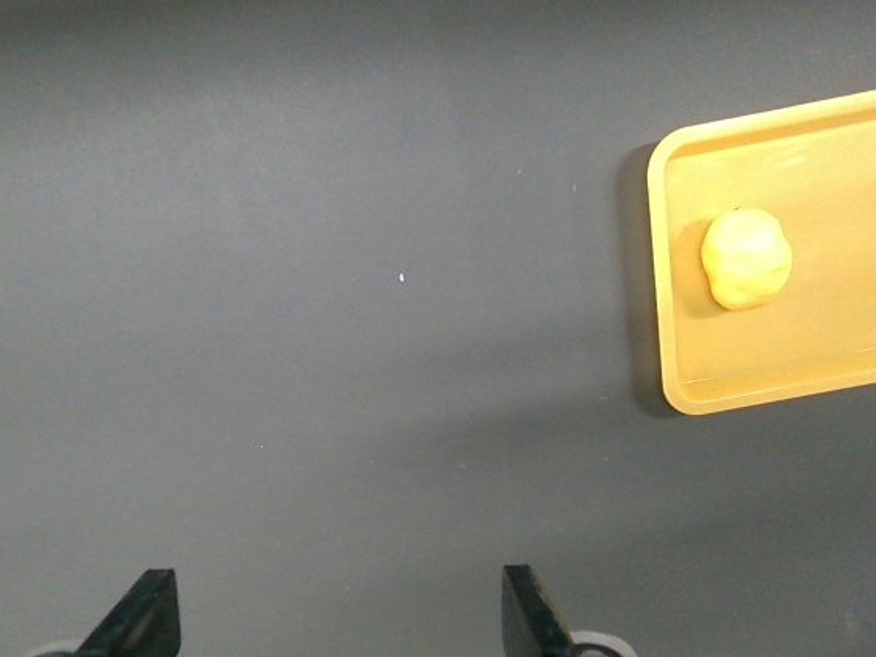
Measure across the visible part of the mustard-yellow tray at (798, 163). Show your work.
True size ≈ 25.8 cm
Edge pixels: (759, 115), (780, 398)
Size in the image = √((780 - 759)² + (398 - 115)²) = 284 px
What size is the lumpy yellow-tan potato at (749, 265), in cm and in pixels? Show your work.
True size ≈ 8.5 cm
Edge pixels: (732, 211), (761, 304)
Size in the image = √((761 - 732)² + (304 - 211)²) = 97 px
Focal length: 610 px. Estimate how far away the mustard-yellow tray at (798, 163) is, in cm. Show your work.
Depth = focal length × true size / size in the image = 610 × 25.8 / 284 = 55.4 cm
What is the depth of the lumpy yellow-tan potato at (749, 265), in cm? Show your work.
Depth = focal length × true size / size in the image = 610 × 8.5 / 97 = 53.5 cm
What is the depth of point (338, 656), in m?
0.668
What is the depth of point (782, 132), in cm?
53.2
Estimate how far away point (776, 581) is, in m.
0.653
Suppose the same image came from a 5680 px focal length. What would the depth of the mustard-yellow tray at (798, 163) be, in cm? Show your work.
Depth = focal length × true size / size in the image = 5680 × 25.8 / 284 = 516.0 cm
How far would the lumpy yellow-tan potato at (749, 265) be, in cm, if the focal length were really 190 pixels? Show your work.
Depth = focal length × true size / size in the image = 190 × 8.5 / 97 = 16.6 cm
